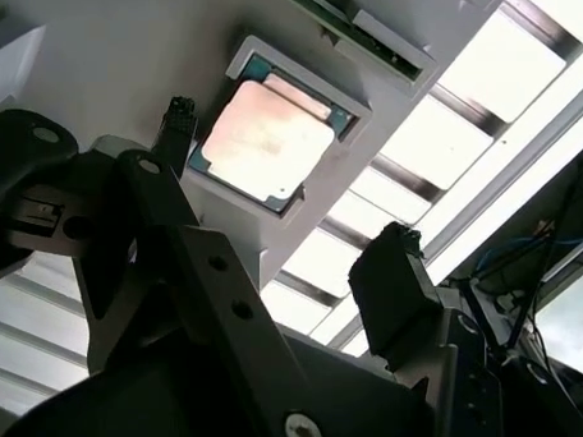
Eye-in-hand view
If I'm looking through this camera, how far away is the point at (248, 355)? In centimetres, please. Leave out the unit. 7.0
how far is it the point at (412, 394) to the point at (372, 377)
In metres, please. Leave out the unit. 0.008
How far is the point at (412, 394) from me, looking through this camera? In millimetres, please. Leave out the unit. 90
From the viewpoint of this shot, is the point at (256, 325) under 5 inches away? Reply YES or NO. YES.
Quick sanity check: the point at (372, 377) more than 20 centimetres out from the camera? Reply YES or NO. NO.
